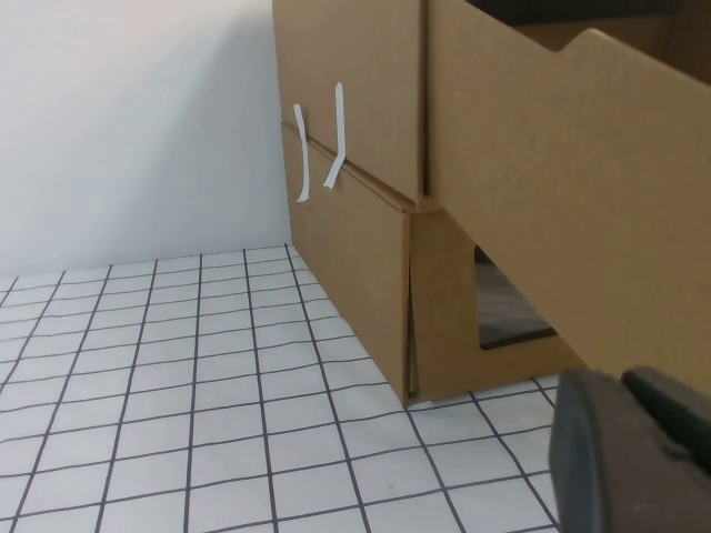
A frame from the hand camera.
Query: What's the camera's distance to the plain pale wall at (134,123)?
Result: Around 66.3 cm.
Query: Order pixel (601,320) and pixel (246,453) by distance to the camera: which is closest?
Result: Pixel (601,320) is the nearer one.
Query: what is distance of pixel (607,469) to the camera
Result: That's 8.4 cm.
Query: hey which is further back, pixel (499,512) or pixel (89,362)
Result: Pixel (89,362) is further away.
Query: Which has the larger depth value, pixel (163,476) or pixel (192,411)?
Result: Pixel (192,411), by depth.
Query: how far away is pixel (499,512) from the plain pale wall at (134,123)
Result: About 50.5 cm, straight-line.
